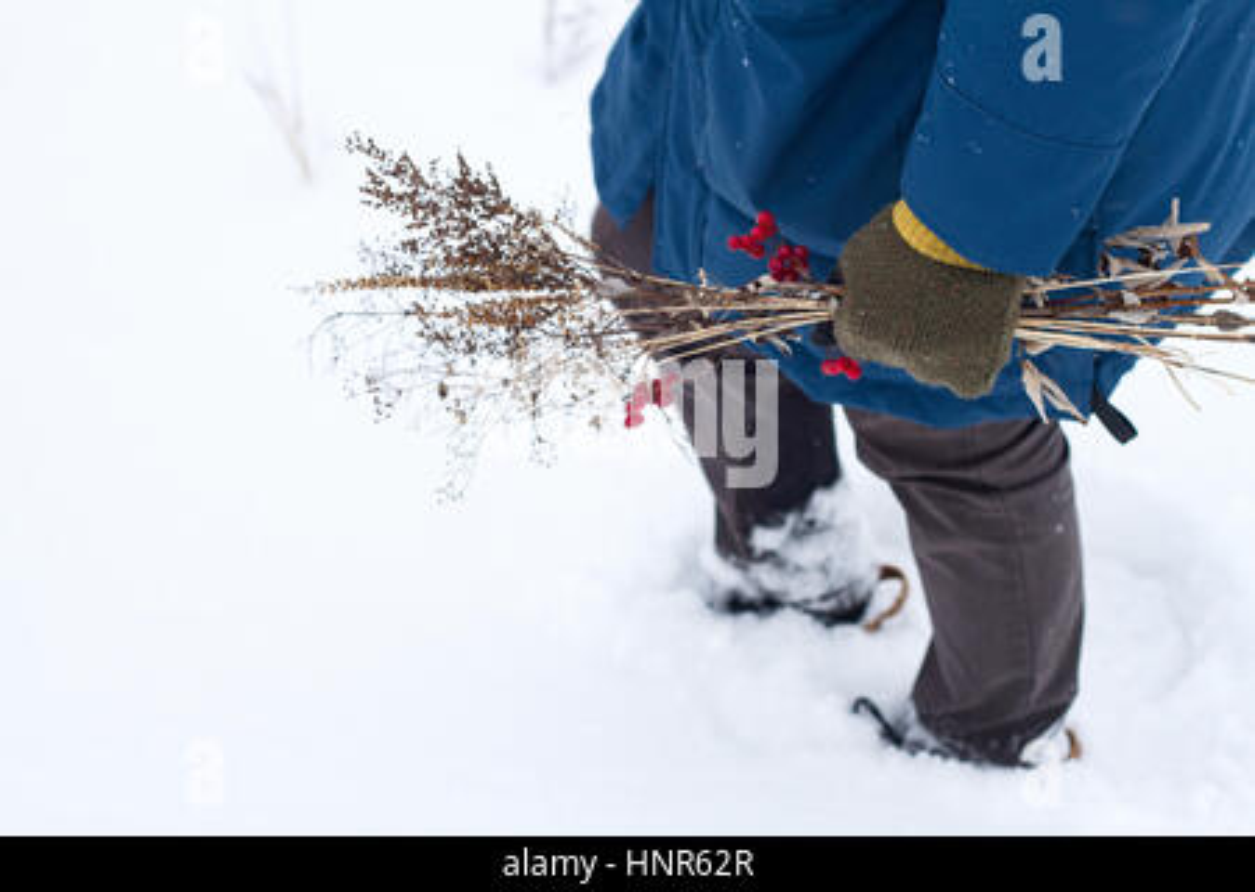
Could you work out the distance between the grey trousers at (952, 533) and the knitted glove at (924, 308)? Around 27.1 cm.
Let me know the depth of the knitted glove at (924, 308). Around 78.5 cm.
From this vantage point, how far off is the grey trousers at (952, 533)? Around 100.7 cm.
